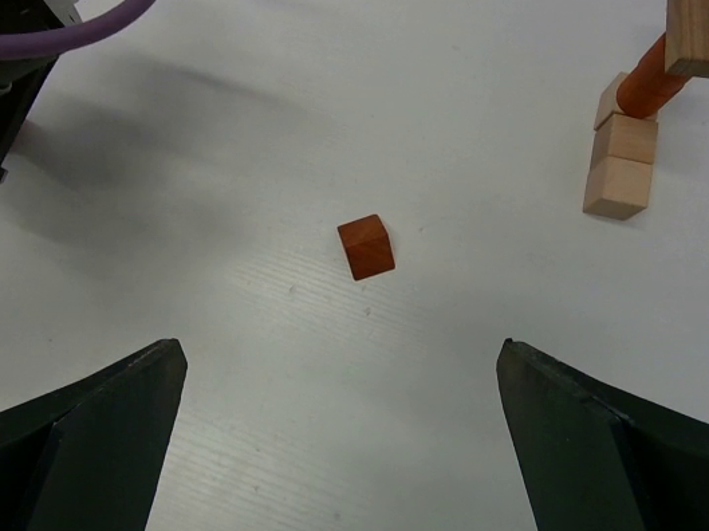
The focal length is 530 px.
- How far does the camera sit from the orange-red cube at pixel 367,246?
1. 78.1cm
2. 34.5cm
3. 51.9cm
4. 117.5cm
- 2. 34.5cm
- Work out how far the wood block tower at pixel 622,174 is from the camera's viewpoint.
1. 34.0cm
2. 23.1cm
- 1. 34.0cm
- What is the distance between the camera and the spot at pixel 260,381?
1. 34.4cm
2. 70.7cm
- 1. 34.4cm
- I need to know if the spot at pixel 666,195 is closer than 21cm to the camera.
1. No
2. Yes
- 1. No
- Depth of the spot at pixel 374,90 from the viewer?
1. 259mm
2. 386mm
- 2. 386mm
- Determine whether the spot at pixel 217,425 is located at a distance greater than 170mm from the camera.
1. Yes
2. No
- 1. Yes
